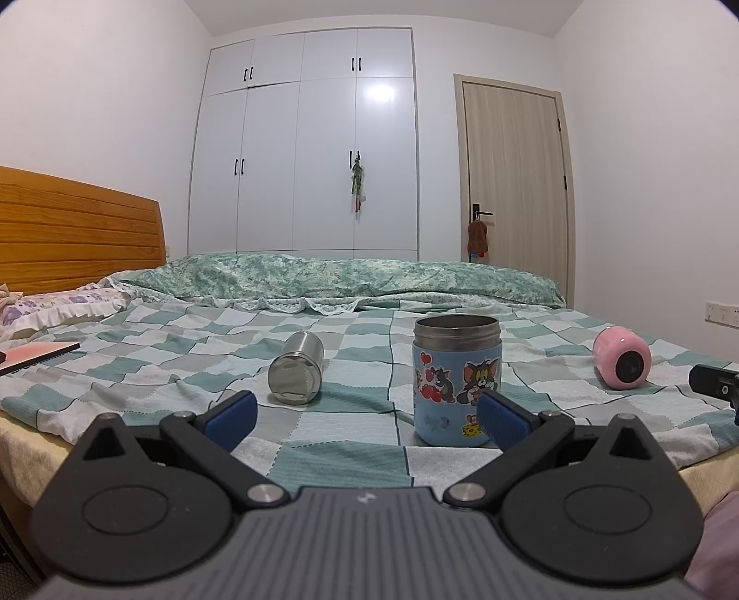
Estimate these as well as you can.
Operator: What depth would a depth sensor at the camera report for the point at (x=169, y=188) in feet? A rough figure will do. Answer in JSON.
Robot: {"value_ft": 7}
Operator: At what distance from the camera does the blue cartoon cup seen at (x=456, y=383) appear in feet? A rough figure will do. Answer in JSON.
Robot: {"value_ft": 1}
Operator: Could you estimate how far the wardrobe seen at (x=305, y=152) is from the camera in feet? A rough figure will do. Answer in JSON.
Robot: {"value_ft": 8}
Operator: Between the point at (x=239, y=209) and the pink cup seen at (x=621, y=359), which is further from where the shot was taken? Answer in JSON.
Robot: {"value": "point at (x=239, y=209)"}
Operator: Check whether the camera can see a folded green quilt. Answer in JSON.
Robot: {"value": true}
